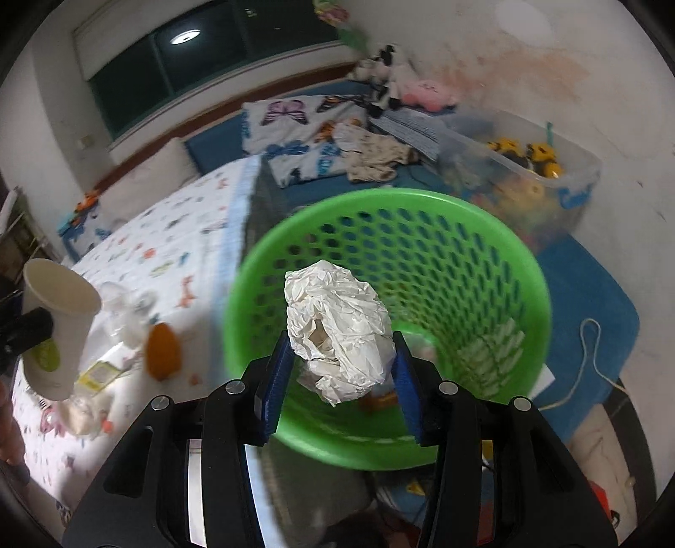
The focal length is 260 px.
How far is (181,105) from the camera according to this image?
4.384 feet

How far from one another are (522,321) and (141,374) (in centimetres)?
35.7

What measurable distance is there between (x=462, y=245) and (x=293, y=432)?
243 mm

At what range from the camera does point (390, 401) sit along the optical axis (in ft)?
1.00

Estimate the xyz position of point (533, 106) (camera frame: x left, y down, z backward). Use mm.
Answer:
(-561, -482, -477)

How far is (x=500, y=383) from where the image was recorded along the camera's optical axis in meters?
0.15

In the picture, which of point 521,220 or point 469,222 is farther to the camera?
point 521,220

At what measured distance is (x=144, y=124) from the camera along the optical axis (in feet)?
4.29

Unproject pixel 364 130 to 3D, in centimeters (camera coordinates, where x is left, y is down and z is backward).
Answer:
(-10.7, -61.1, -100.7)

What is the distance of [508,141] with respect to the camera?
18.65 inches

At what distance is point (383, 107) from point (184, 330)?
117.4 cm

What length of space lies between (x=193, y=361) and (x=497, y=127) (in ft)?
3.21

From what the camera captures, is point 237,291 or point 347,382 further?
point 237,291

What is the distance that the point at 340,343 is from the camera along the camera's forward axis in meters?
0.10

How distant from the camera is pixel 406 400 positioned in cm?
8.2

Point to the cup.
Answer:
[59, 329]

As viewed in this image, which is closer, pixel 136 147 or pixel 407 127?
pixel 407 127

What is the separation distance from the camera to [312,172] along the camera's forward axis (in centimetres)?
100.6
